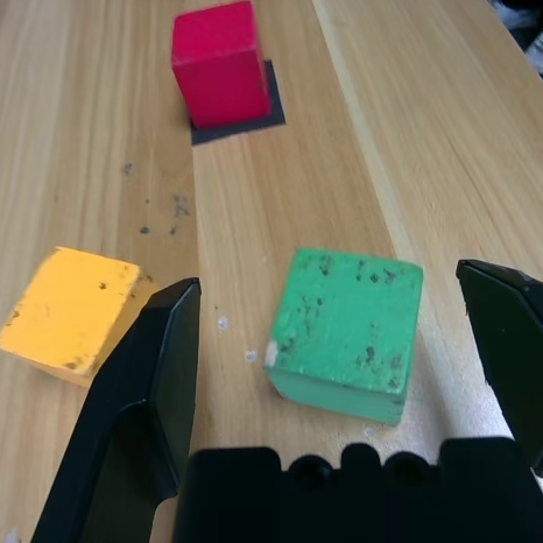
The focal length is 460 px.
Question: What does the matte green cube at (345, 331) measure across?
Answer: Roughly 39 millimeters

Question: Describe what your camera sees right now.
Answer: A wooden surface holds a green block, a yellow-orange block and a red block, with the red one resting on a flat dark square. The green block sits between two black gripper fingers, and the yellow one is to the left. The yellow and green blocks have dark marks on them.

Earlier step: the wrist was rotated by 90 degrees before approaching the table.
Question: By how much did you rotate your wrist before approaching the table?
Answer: I rotated my wrist by 90 degrees.

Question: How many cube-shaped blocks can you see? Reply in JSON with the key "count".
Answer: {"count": 3}

Question: The matte green cube at (345, 331) — depth?
Answer: Roughly 128 millimeters

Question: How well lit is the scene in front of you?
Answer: Bright and evenly lit.

